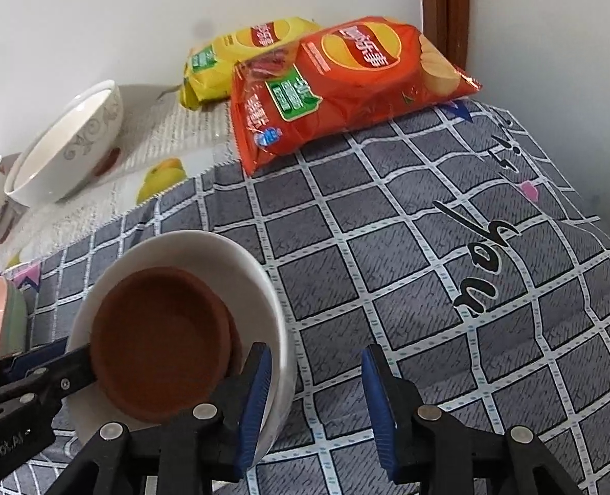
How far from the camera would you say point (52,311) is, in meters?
About 0.213m
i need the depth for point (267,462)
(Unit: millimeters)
About 129mm
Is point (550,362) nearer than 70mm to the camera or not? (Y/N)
N
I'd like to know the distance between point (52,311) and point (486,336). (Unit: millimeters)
About 328mm
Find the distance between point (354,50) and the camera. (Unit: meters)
About 0.209m
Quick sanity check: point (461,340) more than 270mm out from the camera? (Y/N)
N
